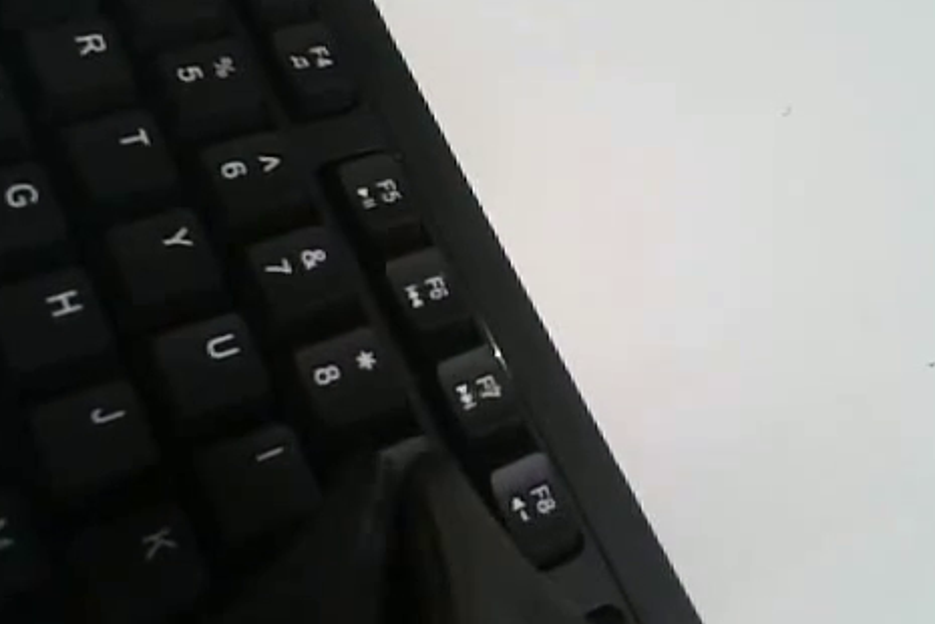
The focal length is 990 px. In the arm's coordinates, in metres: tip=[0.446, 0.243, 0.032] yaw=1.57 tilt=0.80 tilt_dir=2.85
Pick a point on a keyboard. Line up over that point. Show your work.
Keyboard: pixel (119, 238)
Where the gripper would land: (342, 599)
Gap right in the image ≈ -0.037 m
Gap up in the image ≈ 0.052 m
Image right, in the arm's axes = (cos(yaw), sin(yaw)) = (cos(1.57), sin(1.57)) = (0.001, 1.000)
Image up, in the arm's axes = (-sin(yaw), cos(yaw)) = (-1.000, 0.001)
Move = gap right × image right + gap up × image up = -0.037 × (0.001, 1.000) + 0.052 × (-1.000, 0.001) = (-0.052, -0.037) m
New position = tip + move = (0.446, 0.243) + (-0.052, -0.037) = (0.394, 0.206) m
Distance to move = √((-0.052)² + (-0.037)²) = 0.064 m
Already lined up (within 0.02 m)? 0.064 ≥ 0.02, so no
